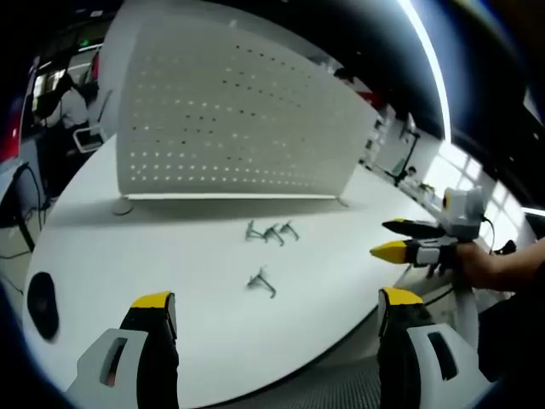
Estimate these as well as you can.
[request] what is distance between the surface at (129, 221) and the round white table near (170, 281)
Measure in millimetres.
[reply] The distance is about 154 mm.
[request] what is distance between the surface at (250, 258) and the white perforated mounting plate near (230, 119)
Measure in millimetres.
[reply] The distance is about 266 mm.
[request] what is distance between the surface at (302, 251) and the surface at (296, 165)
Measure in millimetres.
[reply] The distance is about 240 mm.
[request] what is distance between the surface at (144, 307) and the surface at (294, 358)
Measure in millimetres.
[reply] The distance is about 191 mm.
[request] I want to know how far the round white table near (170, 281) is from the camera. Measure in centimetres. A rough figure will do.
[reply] I'd say 21 cm.
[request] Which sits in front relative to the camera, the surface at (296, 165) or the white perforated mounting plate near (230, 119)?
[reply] The white perforated mounting plate near (230, 119) is in front.
